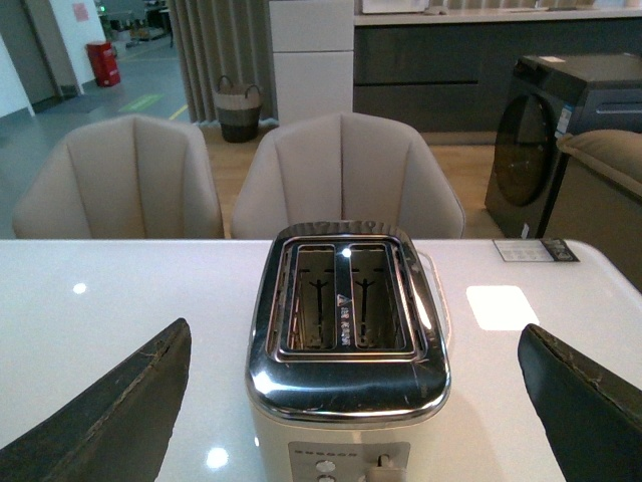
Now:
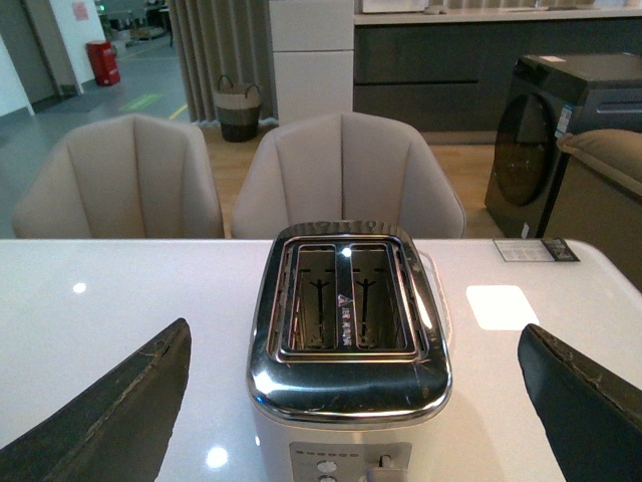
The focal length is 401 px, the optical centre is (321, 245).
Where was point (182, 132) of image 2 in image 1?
[182, 132]
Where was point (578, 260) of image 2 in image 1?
[577, 260]
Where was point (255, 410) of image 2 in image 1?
[254, 410]
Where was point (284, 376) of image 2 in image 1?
[283, 375]
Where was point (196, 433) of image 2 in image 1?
[195, 433]
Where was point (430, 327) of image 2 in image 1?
[429, 327]
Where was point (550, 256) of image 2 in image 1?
[549, 256]
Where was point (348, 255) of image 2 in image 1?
[347, 255]
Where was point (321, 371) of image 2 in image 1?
[320, 370]
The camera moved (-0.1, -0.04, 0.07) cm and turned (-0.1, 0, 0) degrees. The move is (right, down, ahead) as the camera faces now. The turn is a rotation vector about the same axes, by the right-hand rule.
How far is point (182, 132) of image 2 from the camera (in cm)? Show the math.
Same point in image 1: (182, 132)
Lens distortion: small
With the camera's turn undone = (182, 132) rotated by (0.1, 0, 0) degrees = (182, 131)
Parallax in y = 131 - 132 = -1 px, too small to triangulate
Depth ≈ 92.1 cm
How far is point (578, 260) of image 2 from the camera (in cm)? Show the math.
Same point in image 1: (577, 260)
Lens distortion: small
With the camera's turn undone = (577, 260) rotated by (0.1, 0, 0) degrees = (577, 259)
Parallax in x = 577 - 578 = -1 px, too small to triangulate
Depth ≈ 71.9 cm
